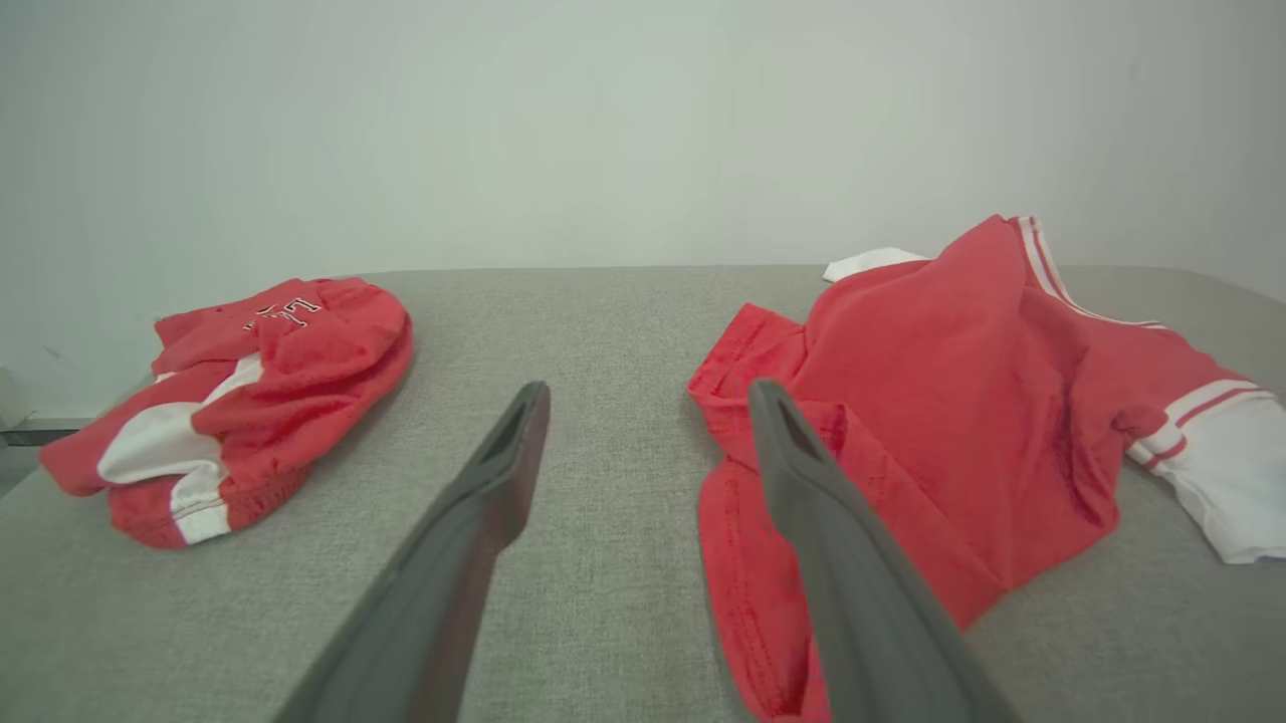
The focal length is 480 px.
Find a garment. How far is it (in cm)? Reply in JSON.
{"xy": [980, 395], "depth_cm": 23.4}
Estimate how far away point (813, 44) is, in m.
0.525
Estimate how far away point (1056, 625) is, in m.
0.183
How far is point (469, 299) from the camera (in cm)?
39.5
